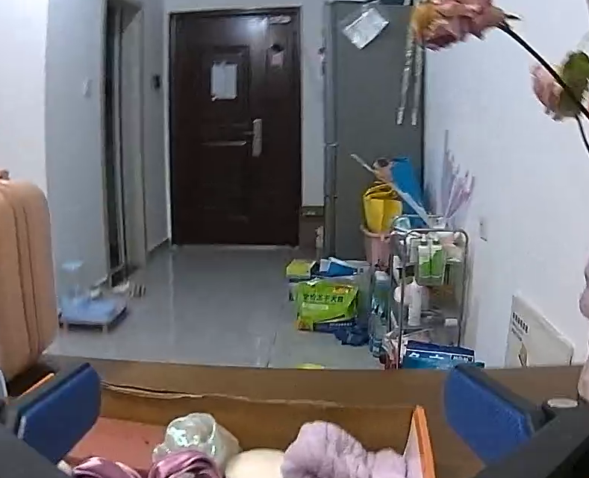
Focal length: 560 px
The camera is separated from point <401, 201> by 2682 millimeters.
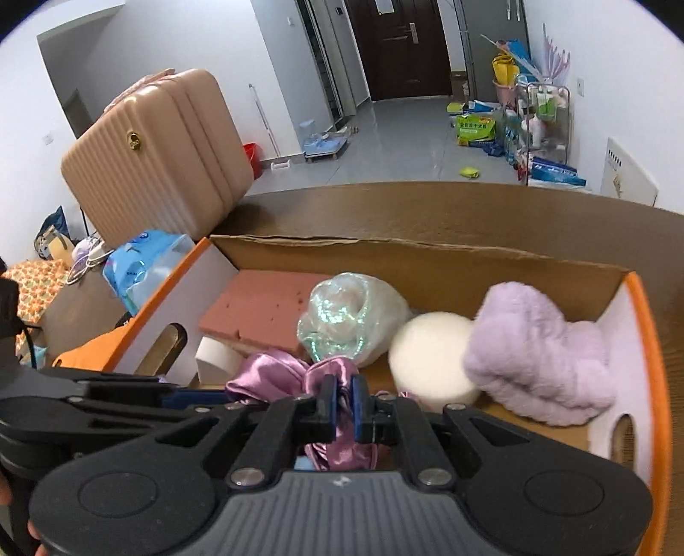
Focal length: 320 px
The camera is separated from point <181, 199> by 335 millimeters.
